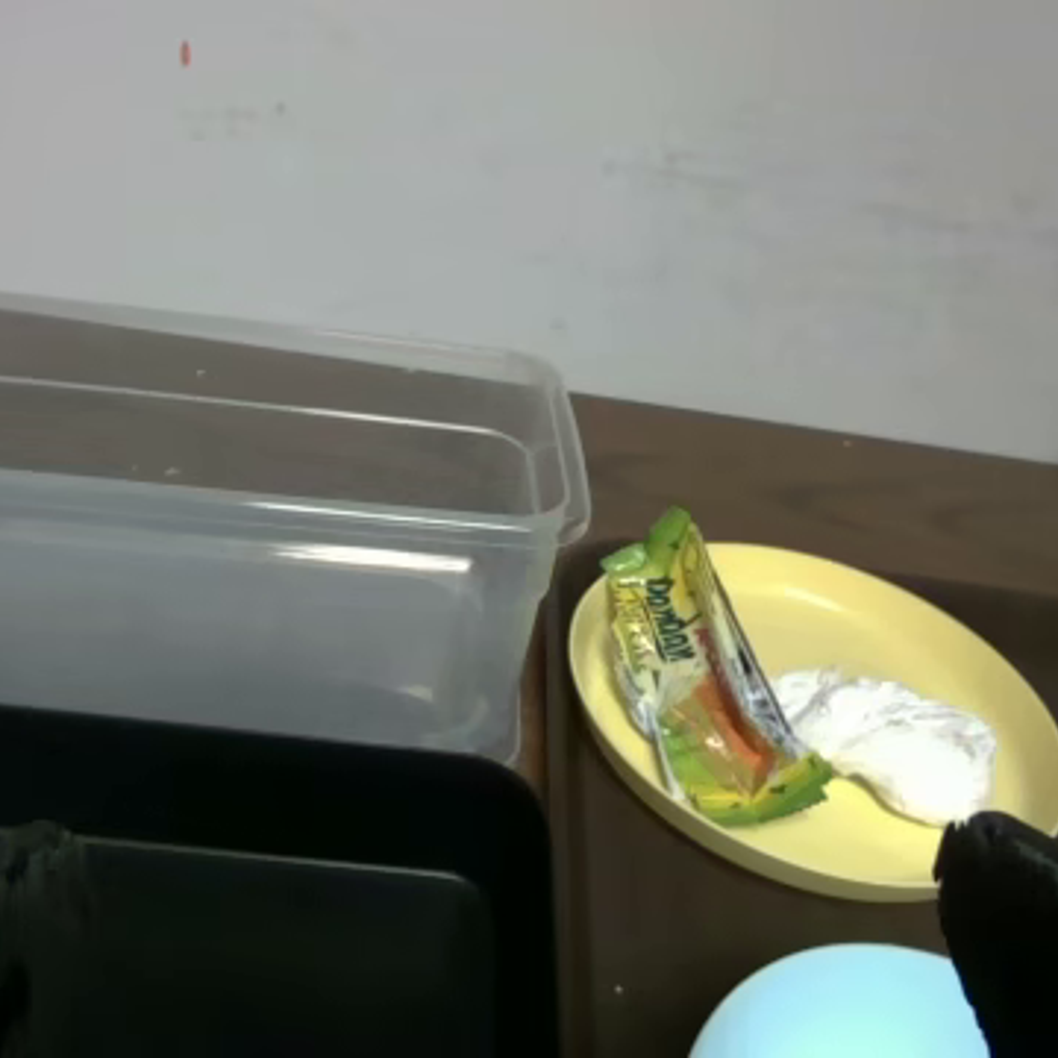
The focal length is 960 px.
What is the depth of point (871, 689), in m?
0.343
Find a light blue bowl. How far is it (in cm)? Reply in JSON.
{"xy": [844, 1000], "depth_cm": 23.0}
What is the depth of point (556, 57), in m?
0.513
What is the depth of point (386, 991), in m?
0.251
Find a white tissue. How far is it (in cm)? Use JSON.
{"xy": [897, 739], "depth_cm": 32.9}
